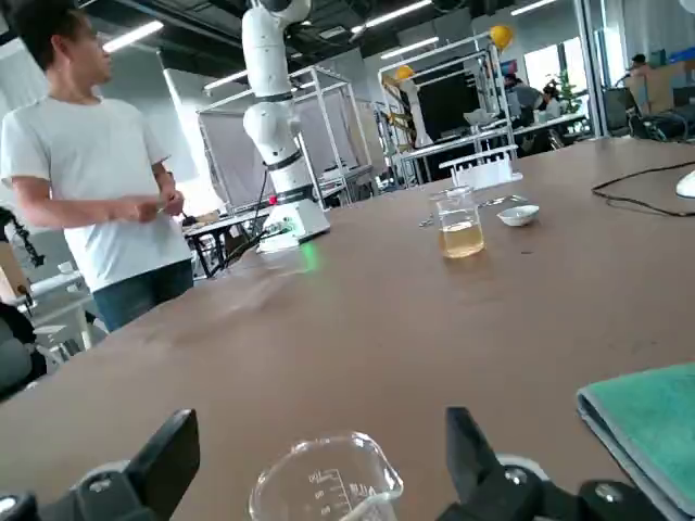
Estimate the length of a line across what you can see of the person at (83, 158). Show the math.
Physical size ≈ 47.4 cm
Edge pixels: (16, 198), (147, 121)
Apparent size = √((147 − 16)² + (198 − 121)²) = 152 px
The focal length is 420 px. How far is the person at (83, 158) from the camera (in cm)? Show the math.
Depth = focal length × physical size / apparent size = 420 × 47.4 / 152 = 131.0 cm
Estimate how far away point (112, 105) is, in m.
1.33
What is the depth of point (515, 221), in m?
0.72
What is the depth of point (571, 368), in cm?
31.5
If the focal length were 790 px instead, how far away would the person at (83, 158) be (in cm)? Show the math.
Depth = focal length × physical size / apparent size = 790 × 47.4 / 152 = 246.4 cm
